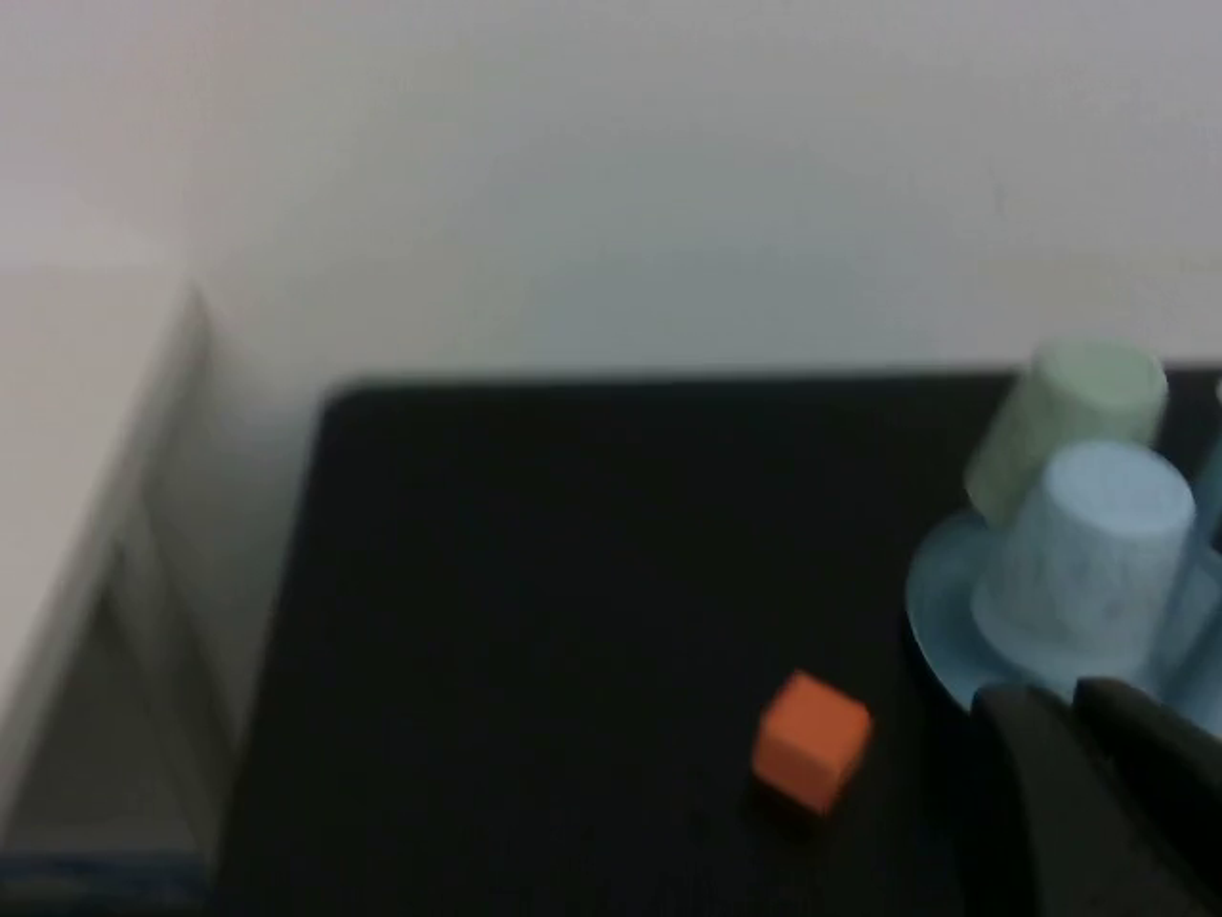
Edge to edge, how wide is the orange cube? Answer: approximately 4.3 cm
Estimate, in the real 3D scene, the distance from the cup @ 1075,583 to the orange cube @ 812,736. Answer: approximately 11.9 cm
